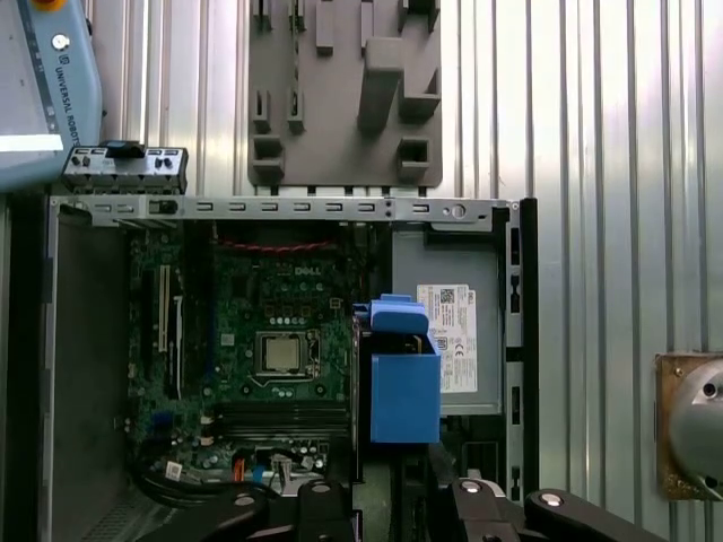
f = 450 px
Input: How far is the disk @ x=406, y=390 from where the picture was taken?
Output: 12.6 centimetres.
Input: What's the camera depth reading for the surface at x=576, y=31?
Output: 50.0 centimetres.
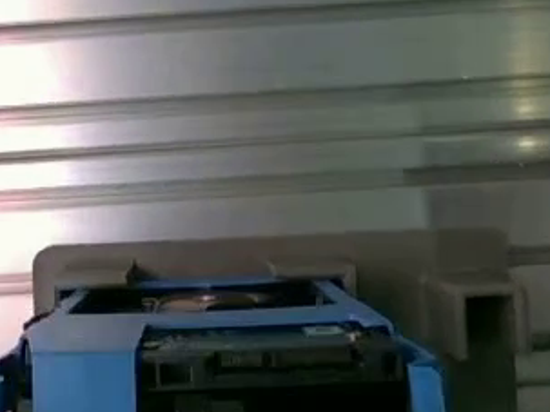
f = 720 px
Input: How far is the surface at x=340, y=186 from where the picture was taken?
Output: 34.3 centimetres.
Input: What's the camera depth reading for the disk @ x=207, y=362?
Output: 18.5 centimetres.
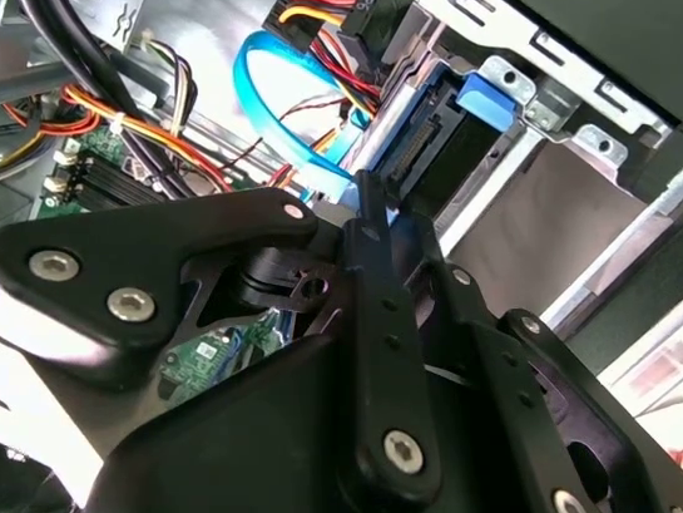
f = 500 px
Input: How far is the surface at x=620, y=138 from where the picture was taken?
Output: 14.3 centimetres.
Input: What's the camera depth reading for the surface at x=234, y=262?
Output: 10.6 centimetres.
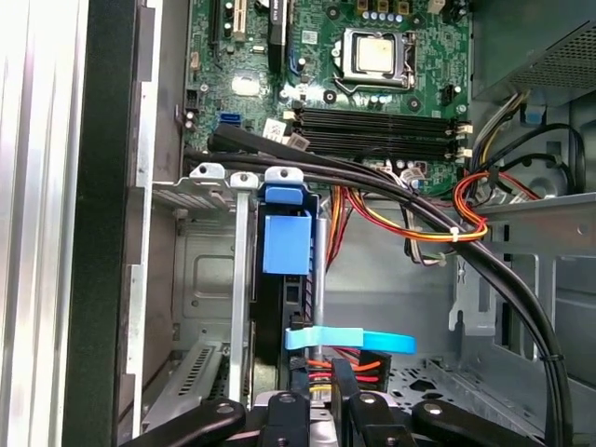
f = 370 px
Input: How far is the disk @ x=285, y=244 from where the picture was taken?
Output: 16.5 centimetres.
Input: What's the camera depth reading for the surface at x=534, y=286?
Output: 23.6 centimetres.
